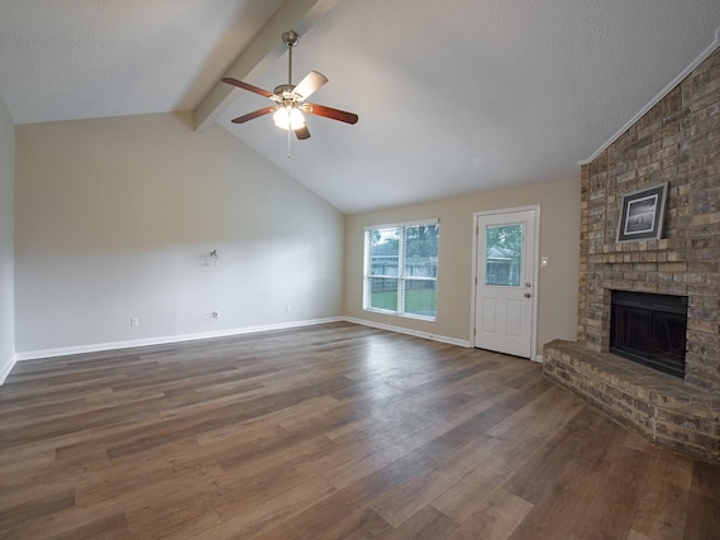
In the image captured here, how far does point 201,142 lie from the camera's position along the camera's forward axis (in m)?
5.28

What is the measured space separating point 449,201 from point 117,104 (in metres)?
4.86

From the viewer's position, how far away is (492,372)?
160 inches

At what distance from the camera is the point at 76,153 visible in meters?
4.31

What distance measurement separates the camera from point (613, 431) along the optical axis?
269 centimetres

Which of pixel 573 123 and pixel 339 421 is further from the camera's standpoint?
pixel 573 123

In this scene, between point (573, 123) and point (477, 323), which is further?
point (477, 323)

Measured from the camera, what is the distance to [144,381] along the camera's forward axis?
11.4 feet

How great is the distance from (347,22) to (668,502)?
3.98 m

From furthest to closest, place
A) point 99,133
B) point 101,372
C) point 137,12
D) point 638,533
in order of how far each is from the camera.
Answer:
point 99,133, point 101,372, point 137,12, point 638,533

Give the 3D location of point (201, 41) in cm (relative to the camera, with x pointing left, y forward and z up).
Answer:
(156, 326, 225)

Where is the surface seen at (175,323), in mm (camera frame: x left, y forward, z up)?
(2866, 5110, -822)

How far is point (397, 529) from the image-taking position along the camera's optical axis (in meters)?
1.62

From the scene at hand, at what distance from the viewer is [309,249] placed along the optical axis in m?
6.77

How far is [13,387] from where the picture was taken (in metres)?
3.17

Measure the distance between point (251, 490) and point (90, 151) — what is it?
4.85 meters

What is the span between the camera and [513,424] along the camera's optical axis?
9.03ft

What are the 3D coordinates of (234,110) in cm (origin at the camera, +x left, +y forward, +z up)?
(183, 484, 232)

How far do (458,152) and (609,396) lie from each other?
301 centimetres

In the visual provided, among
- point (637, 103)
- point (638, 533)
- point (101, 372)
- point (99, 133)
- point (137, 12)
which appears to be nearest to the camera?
point (638, 533)

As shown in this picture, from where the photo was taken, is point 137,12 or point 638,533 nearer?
point 638,533

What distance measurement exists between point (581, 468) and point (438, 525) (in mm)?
1134

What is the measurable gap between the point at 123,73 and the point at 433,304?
17.2ft
